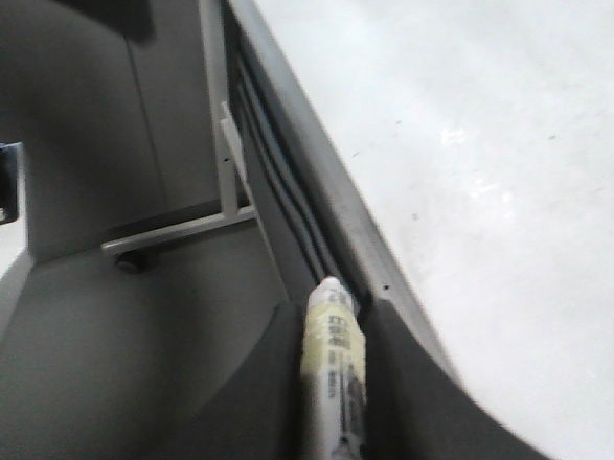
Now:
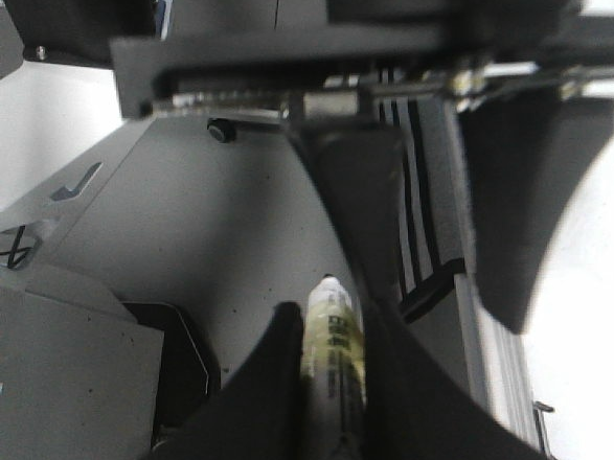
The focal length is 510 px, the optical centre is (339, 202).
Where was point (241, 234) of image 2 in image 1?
[185, 358]
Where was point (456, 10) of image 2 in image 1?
moved
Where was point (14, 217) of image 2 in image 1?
out of view
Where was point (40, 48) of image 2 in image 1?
out of view
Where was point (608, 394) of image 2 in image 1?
[519, 335]
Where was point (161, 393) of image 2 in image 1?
out of view
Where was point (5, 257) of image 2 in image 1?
out of view
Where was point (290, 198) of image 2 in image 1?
[224, 302]
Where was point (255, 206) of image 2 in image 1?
[191, 324]
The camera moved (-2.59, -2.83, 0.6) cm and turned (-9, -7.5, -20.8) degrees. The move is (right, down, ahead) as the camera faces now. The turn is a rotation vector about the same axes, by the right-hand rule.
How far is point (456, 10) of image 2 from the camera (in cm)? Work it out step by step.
Same point in image 1: it moved, so can't triangulate
Estimated depth ≈ 11.7 cm
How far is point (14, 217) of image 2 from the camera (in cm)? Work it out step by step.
Same point in image 1: out of view, so can't triangulate
Estimated depth ≈ 41.0 cm
